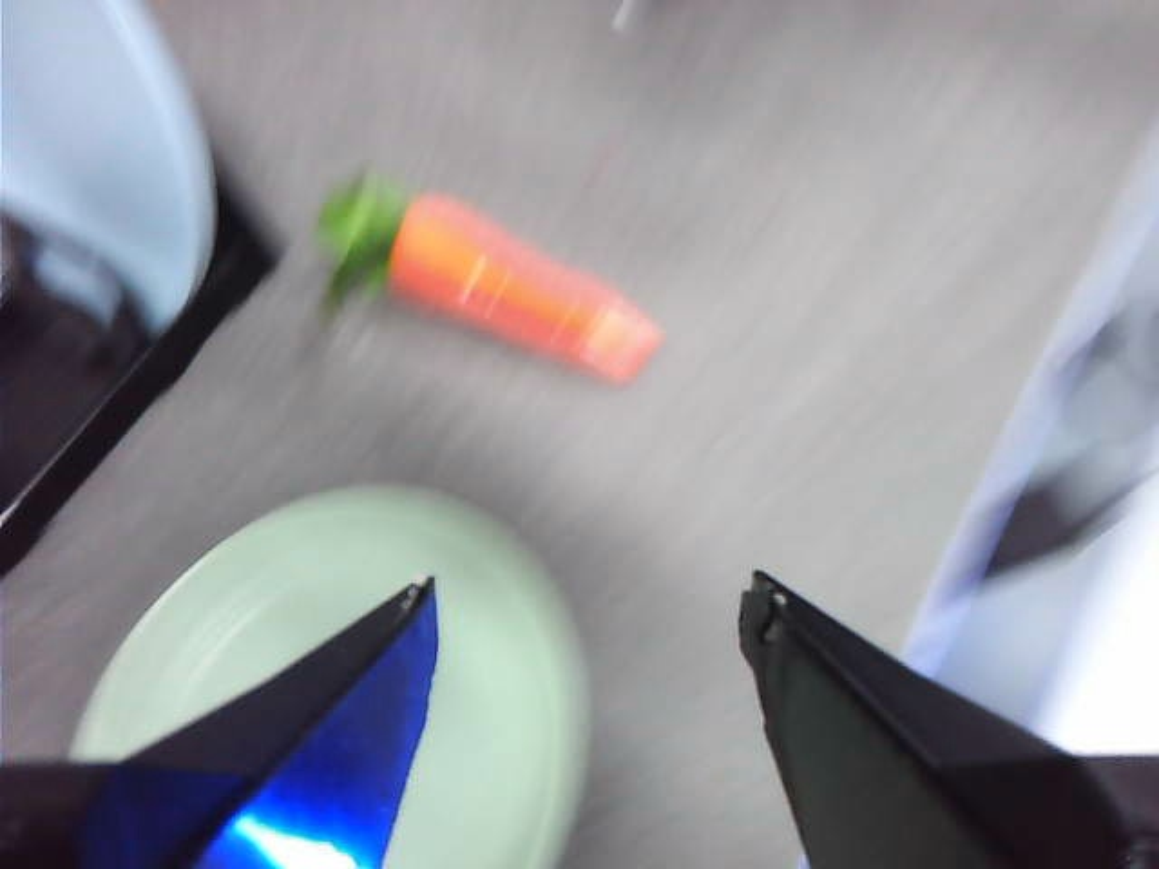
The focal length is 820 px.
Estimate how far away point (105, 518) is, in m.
0.42
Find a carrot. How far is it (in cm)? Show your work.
Position in the image: (444, 257)
Endpoints: (322, 235), (647, 318)
Apparent size = sqrt((647 - 322)^2 + (318 - 235)^2) = 335 px
Actual size: about 17.7 cm
Depth = focal length * actual size / apparent size = 820 * 17.7 / 335 = 43.3 cm
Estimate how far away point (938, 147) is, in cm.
44.8
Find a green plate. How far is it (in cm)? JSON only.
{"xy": [497, 777], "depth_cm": 33.3}
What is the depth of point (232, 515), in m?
0.41
